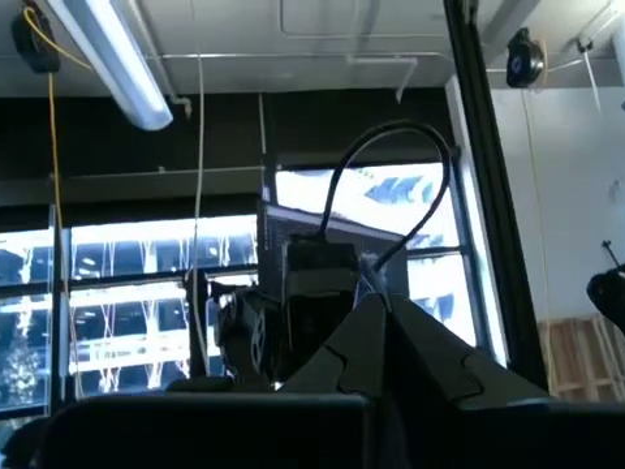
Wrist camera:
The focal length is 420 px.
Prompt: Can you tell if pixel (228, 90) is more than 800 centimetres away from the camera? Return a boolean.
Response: false

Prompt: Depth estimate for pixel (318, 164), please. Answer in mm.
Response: ~3472 millimetres

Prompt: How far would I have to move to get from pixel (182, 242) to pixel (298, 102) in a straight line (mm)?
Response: ~1496 millimetres

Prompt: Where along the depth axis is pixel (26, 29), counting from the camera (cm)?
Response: ~246.3 centimetres

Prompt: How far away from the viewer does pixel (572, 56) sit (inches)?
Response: ~131.7 inches

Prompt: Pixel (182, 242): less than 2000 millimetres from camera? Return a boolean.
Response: false

